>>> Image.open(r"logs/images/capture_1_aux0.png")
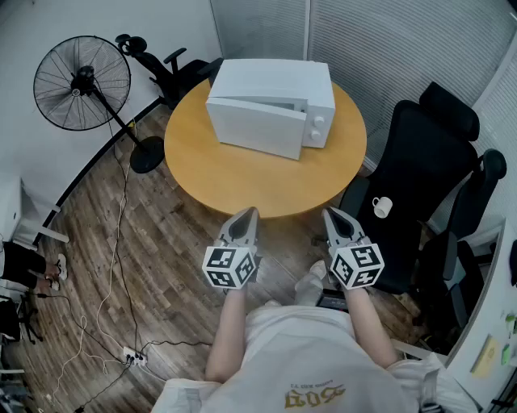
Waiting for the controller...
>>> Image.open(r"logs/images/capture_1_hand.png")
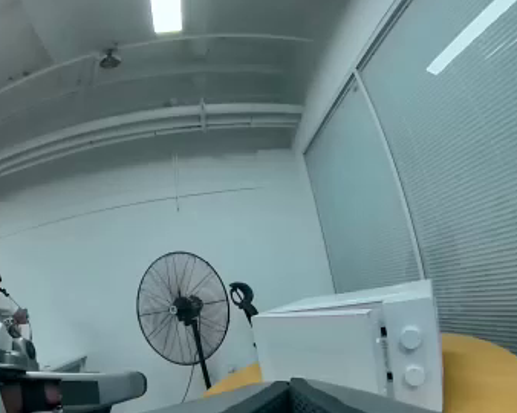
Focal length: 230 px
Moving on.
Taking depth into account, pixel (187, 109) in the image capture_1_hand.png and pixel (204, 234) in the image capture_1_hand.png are 1.17 m apart.
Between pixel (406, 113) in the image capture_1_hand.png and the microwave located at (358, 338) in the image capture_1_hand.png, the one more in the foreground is the microwave located at (358, 338) in the image capture_1_hand.png.
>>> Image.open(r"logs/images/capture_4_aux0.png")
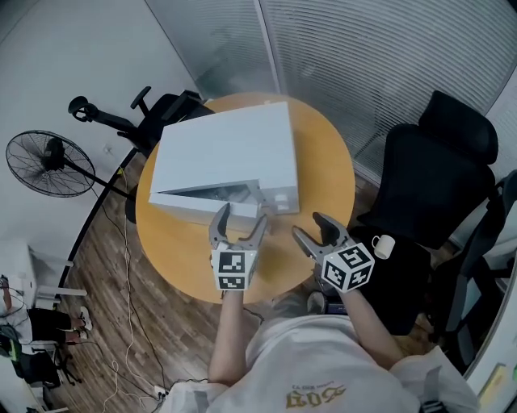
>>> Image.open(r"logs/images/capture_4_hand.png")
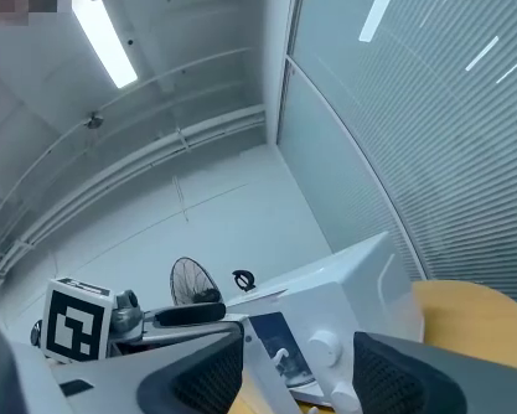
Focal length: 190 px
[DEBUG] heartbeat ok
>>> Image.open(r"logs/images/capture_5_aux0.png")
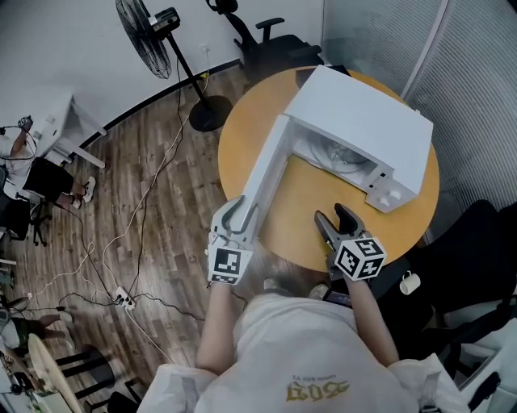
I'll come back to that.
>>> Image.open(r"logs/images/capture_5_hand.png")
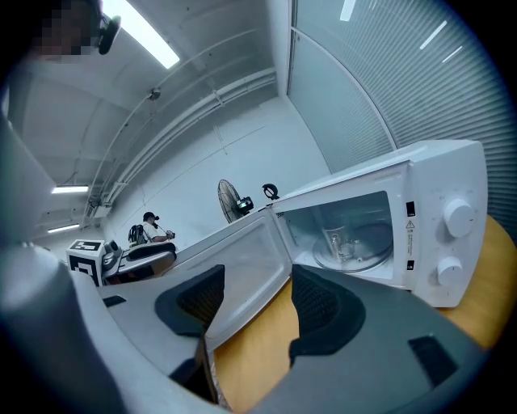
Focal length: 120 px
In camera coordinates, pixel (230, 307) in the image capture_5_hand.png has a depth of 0.25 m.
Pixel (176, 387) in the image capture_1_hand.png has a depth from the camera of 1.66 m.
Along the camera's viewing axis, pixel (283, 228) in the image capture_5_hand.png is 0.38 m out.
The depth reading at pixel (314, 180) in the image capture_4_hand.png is 1.63 m.
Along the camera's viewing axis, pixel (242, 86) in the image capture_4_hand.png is 2.54 m out.
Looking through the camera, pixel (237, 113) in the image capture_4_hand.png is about 2.10 m away.
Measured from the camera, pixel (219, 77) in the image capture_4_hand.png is 2.31 m away.
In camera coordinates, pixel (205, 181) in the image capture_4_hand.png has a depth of 2.43 m.
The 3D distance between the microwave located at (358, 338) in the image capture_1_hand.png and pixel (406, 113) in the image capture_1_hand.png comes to 1.22 m.
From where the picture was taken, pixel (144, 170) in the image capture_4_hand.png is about 2.15 m away.
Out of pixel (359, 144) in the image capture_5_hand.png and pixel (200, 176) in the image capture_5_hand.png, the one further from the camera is pixel (200, 176) in the image capture_5_hand.png.
